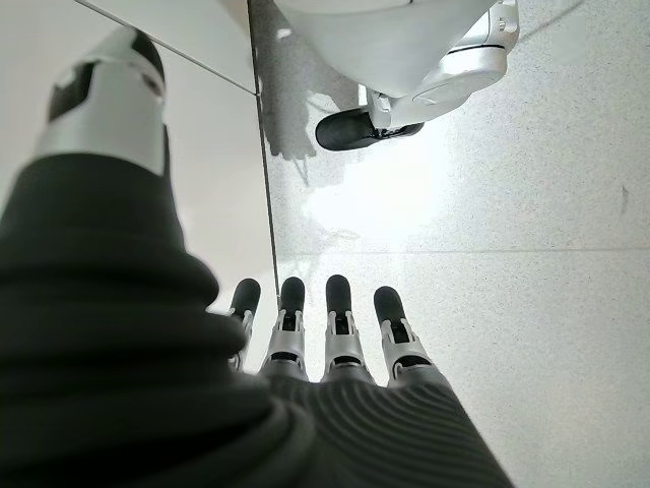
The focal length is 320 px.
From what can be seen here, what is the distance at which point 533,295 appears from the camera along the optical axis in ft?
2.011

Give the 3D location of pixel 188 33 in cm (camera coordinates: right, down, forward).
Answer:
(-10.6, -17.9, 30.3)

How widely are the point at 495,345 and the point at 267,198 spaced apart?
526 millimetres

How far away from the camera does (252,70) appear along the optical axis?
491 mm

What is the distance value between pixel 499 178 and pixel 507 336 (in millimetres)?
306

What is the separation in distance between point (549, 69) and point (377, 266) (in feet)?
1.408

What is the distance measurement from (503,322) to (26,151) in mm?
734

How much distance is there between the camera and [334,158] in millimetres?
588

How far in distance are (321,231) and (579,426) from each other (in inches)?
25.46

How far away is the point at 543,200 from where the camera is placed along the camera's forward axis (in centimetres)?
57.6

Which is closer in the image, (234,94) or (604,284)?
(234,94)

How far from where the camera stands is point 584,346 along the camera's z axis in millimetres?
622

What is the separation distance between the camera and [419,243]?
2.005 ft

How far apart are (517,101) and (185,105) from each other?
0.538 m

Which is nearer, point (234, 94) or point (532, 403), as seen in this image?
point (234, 94)

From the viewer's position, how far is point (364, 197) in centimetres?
60.0

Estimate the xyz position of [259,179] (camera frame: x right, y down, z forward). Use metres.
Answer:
(-0.073, -0.077, 0.527)

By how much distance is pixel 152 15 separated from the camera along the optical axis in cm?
24.8

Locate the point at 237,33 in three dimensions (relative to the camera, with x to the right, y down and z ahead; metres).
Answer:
(-0.088, -0.256, 0.433)

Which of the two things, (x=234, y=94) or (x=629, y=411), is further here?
(x=629, y=411)

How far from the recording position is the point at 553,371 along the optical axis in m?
0.638
